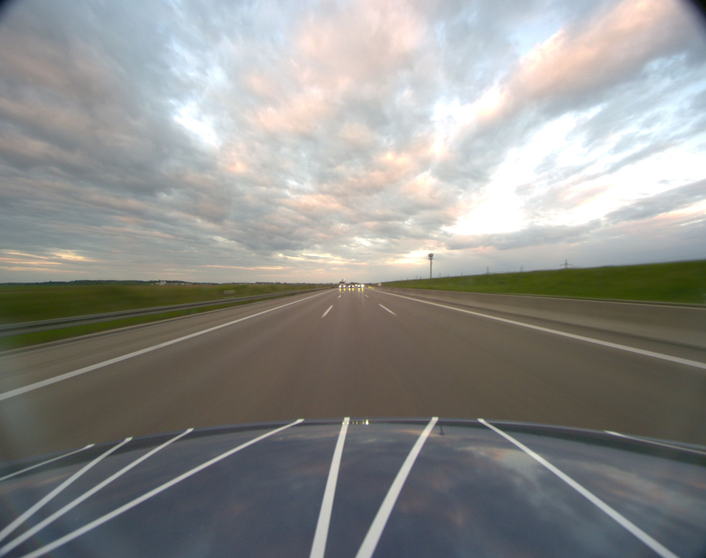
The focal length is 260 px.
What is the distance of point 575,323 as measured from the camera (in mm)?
8203

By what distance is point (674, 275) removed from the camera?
26.0 metres

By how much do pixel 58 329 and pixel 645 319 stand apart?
15753 millimetres

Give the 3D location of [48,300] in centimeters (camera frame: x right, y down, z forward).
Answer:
(-1239, 87, 1029)

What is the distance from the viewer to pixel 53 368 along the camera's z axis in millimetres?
5596

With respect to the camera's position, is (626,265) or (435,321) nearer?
(435,321)

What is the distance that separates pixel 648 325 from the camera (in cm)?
632

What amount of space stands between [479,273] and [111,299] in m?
73.9

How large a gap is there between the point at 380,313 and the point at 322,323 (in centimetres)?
429

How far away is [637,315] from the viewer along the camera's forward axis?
6.57m

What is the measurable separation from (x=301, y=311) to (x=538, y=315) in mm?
12164

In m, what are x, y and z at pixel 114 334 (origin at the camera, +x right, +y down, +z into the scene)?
(-8.77, 2.03, 9.32)

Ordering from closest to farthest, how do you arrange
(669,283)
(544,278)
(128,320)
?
(128,320) < (669,283) < (544,278)

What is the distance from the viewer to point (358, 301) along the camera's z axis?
23.1m

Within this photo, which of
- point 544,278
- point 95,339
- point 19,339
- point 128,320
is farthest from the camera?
point 544,278

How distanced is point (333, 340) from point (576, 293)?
1491 inches

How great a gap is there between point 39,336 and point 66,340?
4.29ft

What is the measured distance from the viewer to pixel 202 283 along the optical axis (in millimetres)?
21989

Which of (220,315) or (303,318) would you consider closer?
(303,318)

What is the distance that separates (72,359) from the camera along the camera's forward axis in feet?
20.6

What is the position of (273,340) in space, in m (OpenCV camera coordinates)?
(-2.46, 1.90, 7.95)

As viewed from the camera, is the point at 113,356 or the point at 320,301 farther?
the point at 320,301

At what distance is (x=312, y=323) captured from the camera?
447 inches
